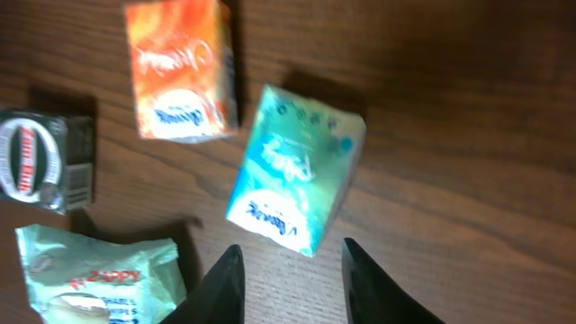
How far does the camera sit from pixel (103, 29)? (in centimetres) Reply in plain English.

The z-distance from the camera to pixel (103, 29) is 19.4 centimetres.

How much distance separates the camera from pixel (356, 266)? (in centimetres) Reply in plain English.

In camera coordinates, pixel (356, 266) has a depth of 7.5 centimetres.

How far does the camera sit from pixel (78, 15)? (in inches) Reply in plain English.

The z-distance from the camera to pixel (78, 15) is 7.8 inches.

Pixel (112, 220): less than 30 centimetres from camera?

Yes

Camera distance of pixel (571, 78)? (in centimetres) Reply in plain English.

Pixel (571, 78) sits 13.5 centimetres from the camera.

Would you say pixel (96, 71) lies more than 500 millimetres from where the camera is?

No

